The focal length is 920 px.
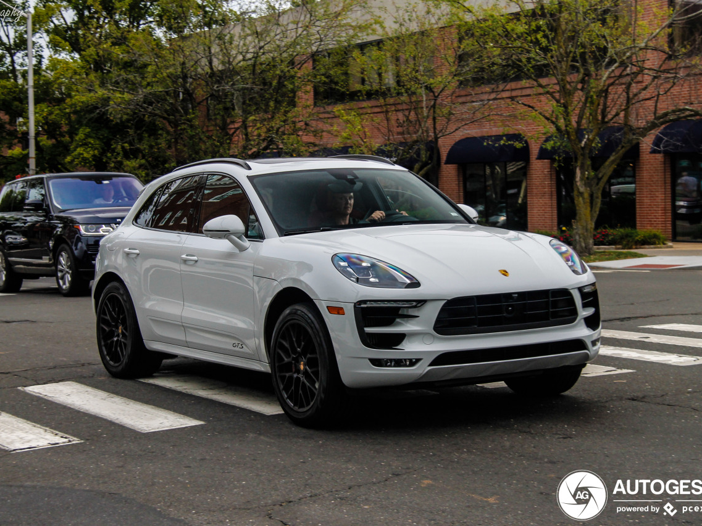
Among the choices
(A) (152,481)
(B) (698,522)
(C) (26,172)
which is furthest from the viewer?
(C) (26,172)

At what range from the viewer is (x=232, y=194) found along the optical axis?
6730mm

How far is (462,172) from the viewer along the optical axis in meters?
33.8

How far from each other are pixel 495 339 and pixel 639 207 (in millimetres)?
24661

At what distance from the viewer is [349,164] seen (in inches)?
275

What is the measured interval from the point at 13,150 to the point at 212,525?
36530mm

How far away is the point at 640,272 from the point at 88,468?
15.6 metres

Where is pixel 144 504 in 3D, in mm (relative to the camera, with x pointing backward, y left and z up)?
(-4261, 959, -1122)

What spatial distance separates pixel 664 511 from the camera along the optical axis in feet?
13.1

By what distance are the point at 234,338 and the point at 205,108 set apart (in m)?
22.8

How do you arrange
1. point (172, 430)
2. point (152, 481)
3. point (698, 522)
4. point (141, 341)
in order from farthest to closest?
1. point (141, 341)
2. point (172, 430)
3. point (152, 481)
4. point (698, 522)

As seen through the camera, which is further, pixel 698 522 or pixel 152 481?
pixel 152 481

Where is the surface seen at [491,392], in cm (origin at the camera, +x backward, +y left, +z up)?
(-665, -102, -94)

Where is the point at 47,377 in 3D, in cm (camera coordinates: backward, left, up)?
(-788, 260, -99)

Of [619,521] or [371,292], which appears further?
[371,292]

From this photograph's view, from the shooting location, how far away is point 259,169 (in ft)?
22.1

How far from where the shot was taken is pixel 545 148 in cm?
2987

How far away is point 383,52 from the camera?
89.4ft

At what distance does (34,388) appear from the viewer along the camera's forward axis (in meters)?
7.36

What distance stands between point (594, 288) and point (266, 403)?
2.39 metres

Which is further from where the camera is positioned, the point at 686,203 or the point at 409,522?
the point at 686,203

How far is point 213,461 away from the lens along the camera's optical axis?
4975 millimetres

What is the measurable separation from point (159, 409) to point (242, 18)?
21075 mm
